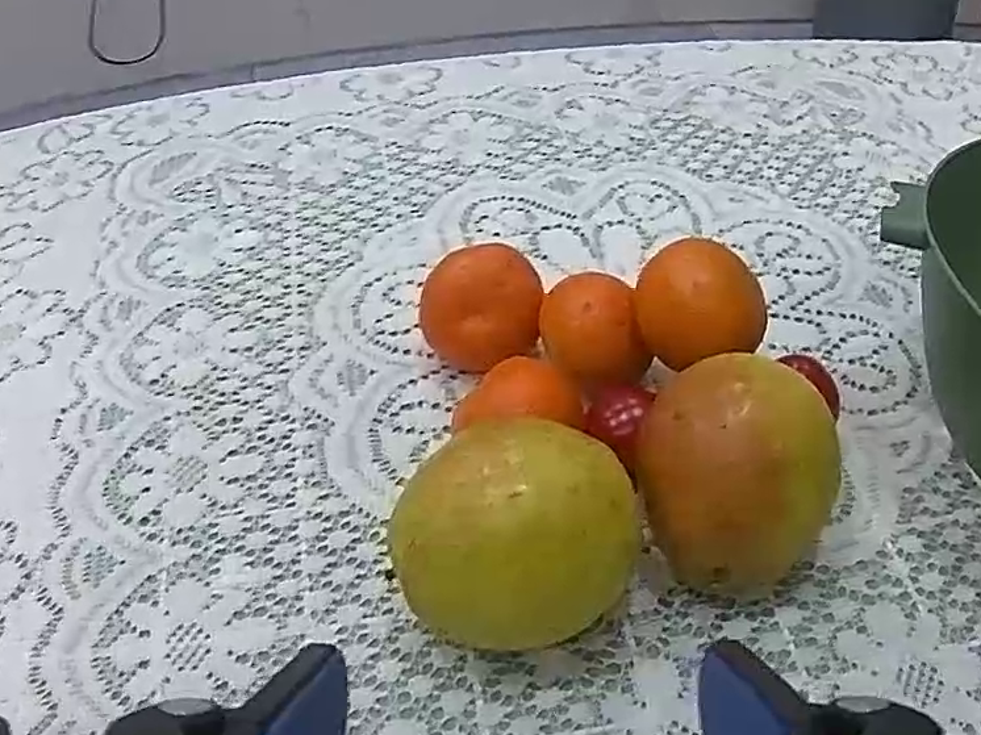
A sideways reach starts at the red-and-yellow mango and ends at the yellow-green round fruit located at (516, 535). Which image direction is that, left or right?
left
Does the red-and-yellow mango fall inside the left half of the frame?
no
